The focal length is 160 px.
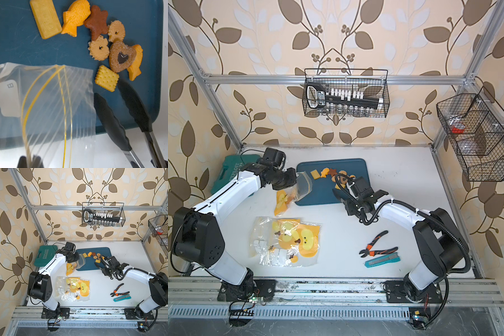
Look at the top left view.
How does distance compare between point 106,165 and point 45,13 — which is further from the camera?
point 106,165

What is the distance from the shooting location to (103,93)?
1.031 feet

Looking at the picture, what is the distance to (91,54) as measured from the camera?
0.933 feet

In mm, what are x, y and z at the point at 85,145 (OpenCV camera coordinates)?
(-1, 102, 302)

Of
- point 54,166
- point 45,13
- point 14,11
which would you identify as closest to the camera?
point 14,11

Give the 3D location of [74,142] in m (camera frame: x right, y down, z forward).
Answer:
(-0.019, 0.094, 0.286)

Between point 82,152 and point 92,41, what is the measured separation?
0.599ft

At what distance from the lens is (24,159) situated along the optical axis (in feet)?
0.279

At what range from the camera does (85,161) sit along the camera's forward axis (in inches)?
12.01

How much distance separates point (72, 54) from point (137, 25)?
166 millimetres

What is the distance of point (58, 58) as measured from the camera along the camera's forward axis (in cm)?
24.8

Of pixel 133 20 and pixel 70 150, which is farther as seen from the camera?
pixel 133 20

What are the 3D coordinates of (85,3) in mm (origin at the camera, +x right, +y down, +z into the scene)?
(1, -117, 252)

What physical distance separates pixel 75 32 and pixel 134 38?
0.490ft

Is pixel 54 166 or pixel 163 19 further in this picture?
pixel 163 19

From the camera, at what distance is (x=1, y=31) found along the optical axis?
188 millimetres

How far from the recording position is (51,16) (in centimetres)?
22.5

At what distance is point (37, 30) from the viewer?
222 millimetres

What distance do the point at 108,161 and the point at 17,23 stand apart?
29.2 cm

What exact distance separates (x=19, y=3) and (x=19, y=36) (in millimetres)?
44

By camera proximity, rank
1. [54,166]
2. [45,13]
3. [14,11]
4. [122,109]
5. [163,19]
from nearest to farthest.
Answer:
[14,11] < [45,13] < [54,166] < [122,109] < [163,19]

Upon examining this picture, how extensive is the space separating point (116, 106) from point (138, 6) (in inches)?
7.52

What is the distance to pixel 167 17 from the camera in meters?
0.431
